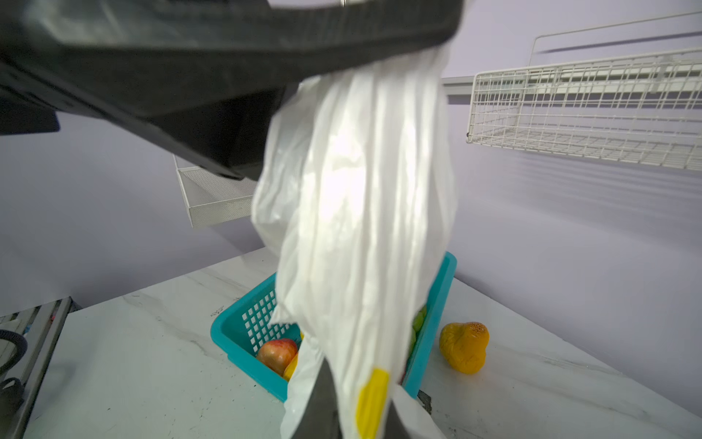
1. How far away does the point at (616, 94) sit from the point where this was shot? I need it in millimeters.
321 millimeters
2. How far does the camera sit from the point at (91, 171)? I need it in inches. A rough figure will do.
19 inches
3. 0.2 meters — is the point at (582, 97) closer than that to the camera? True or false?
False
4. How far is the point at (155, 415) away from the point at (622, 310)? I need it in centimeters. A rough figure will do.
69 centimeters
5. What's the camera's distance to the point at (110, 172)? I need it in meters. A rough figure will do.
0.50 meters
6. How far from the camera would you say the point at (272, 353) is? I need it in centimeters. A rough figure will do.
35 centimeters
